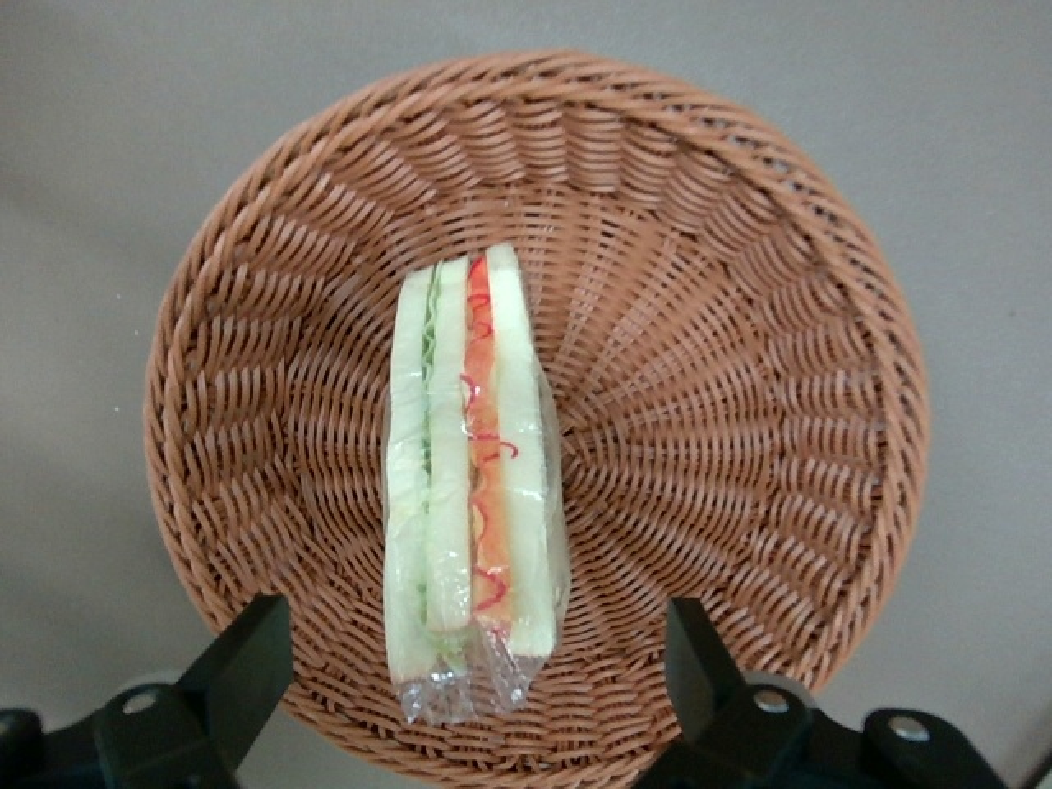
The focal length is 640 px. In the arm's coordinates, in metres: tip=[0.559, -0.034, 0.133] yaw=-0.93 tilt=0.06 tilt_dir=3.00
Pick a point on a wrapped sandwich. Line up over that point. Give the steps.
Wrapped sandwich: pixel (470, 479)
Going straight down, the gripper lands at: (488, 583)
Offset right in the picture ~ -0.008 m
Offset up in the picture ~ 0.023 m
Picture right, in the arm's axes = (cos(yaw), sin(yaw)) = (cos(-0.93), sin(-0.93)) = (0.598, -0.802)
Picture up, in the arm's axes = (-sin(yaw), cos(yaw)) = (0.802, 0.598)
Move = offset right * picture right + offset up * picture up = -0.008 * (0.598, -0.802) + 0.023 * (0.802, 0.598) = (0.014, 0.020) m
Goal = tip + move = (0.559, -0.034) + (0.014, 0.020) = (0.573, -0.014) m
Length of the move = sqrt(0.014**2 + 0.020**2) = 0.024 m
Lined up before moving (within 0.02 m)? 0.024 >= 0.02, so no
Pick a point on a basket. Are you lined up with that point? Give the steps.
Basket: pixel (742, 327)
Going straight down, the gripper lands at: (488, 583)
Offset right in the picture ~ 0.096 m
Offset up in the picture ~ 0.060 m
Picture right, in the arm's axes = (cos(yaw), sin(yaw)) = (cos(-0.93), sin(-0.93)) = (0.598, -0.802)
Picture up, in the arm's axes = (-sin(yaw), cos(yaw)) = (0.802, 0.598)
Move = offset right * picture right + offset up * picture up = 0.096 * (0.598, -0.802) + 0.060 * (0.802, 0.598) = (0.106, -0.041) m
Goal = tip + move = (0.559, -0.034) + (0.106, -0.041) = (0.665, -0.075) m
Length of the move = sqrt(0.106**2 + (-0.041)**2) = 0.114 m
Lined up (within 0.02 m)? 0.114 >= 0.02, so no
